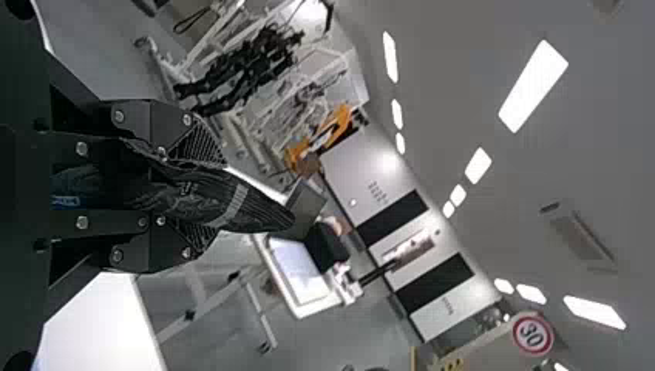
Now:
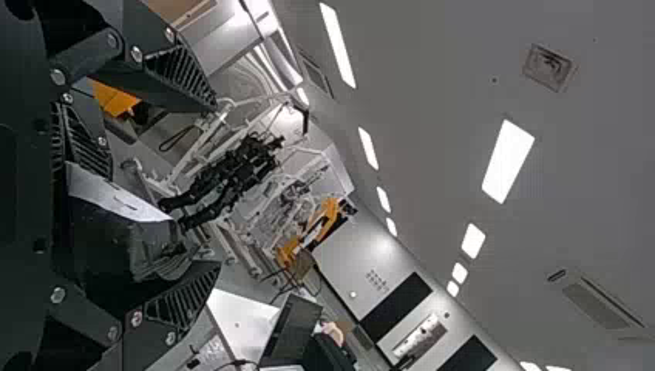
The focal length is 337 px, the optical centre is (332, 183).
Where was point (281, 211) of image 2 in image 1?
[294, 112]
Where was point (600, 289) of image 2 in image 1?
[586, 225]
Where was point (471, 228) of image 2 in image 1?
[479, 152]
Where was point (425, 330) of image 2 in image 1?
[415, 242]
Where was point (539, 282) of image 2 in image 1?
[532, 213]
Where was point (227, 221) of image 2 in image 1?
[240, 116]
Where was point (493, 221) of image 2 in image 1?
[503, 149]
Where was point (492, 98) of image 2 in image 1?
[534, 14]
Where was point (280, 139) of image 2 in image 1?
[300, 35]
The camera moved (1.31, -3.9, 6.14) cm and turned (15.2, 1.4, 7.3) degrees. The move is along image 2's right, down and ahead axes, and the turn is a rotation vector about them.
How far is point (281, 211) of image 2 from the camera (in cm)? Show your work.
In image 1: (294, 112)
Lens distortion: small
Corrected for the turn = (294, 112) rotated by (-15.2, -1.4, -7.3) degrees = (283, 208)
Disparity in y = 208 - 211 = -3 px, too small to triangulate
Depth by eye ~ 494.0 cm
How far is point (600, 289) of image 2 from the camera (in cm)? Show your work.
In image 1: (586, 225)
Lens distortion: small
Corrected for the turn = (586, 225) rotated by (-15.2, -1.4, -7.3) degrees = (597, 284)
Disparity in y = 284 - 289 = -5 px, too small to triangulate
Depth by eye ~ 312.4 cm
